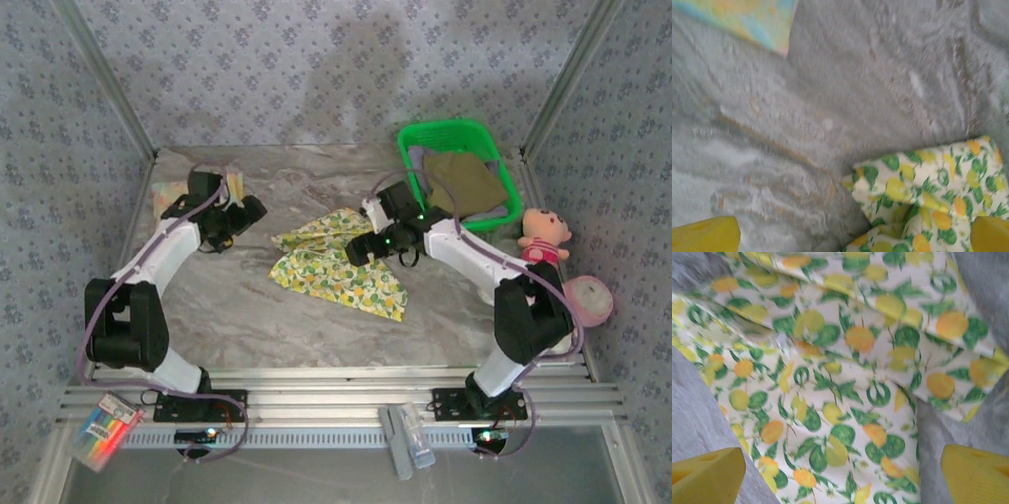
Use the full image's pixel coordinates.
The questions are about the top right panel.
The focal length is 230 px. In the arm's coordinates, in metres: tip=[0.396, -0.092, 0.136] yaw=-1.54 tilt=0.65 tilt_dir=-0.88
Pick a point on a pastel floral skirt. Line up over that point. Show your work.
Pastel floral skirt: pixel (736, 17)
Where the gripper would land: (782, 176)
Offset right in the image ≈ -0.034 m
Offset up in the image ≈ 0.112 m
Image right, in the arm's axes = (cos(yaw), sin(yaw)) = (cos(-1.54), sin(-1.54)) = (0.031, -1.000)
Image up, in the arm's axes = (-sin(yaw), cos(yaw)) = (1.000, 0.031)
Move = offset right × image right + offset up × image up = -0.034 × (0.031, -1.000) + 0.112 × (1.000, 0.031) = (0.111, 0.037) m
Goal = tip + move = (0.396, -0.092) + (0.111, 0.037) = (0.507, -0.055) m
Length of the move = √(0.111² + 0.037²) = 0.117 m
Lined up before moving (within 0.02 m)? 0.117 ≥ 0.02, so no
